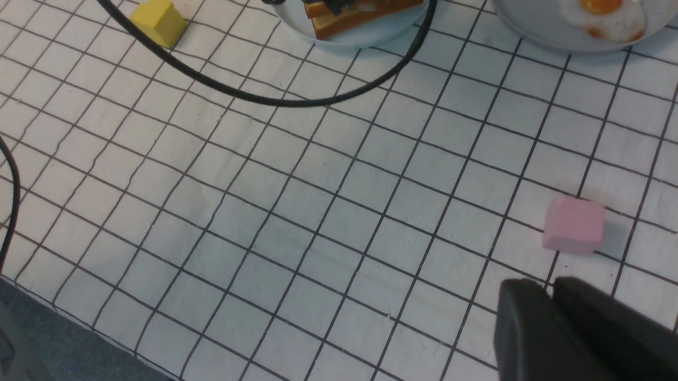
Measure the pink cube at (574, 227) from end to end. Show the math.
Actual size: about 4.4 cm
Edges: (570, 253), (579, 199)
Apparent size = sqrt((579 - 570)^2 + (253 - 199)^2) = 55 px
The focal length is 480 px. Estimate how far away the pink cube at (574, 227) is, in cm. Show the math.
Depth = focal length * actual size / apparent size = 480 * 4.4 / 55 = 38.4 cm
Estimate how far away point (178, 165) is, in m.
0.477
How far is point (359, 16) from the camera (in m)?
0.491
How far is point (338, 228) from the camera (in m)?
0.432
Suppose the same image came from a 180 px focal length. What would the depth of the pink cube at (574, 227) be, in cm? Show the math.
Depth = focal length * actual size / apparent size = 180 * 4.4 / 55 = 14.4 cm
